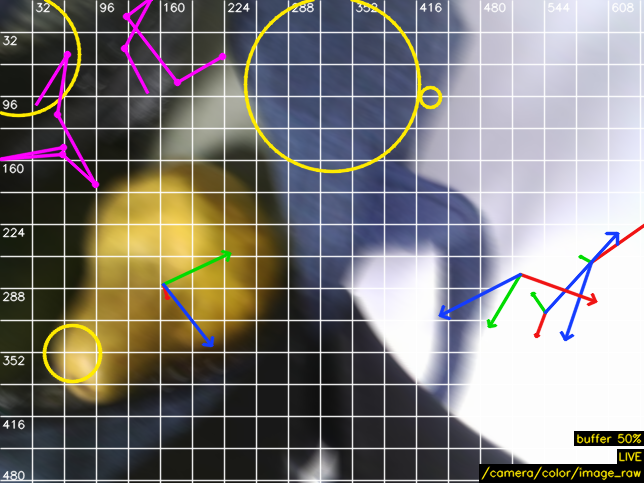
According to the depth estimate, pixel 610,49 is 242 millimetres from the camera.
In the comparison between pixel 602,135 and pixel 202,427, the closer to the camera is pixel 202,427.
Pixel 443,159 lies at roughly 265 millimetres from the camera.
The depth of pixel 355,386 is 78 millimetres.
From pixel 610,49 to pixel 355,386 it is 239 millimetres.
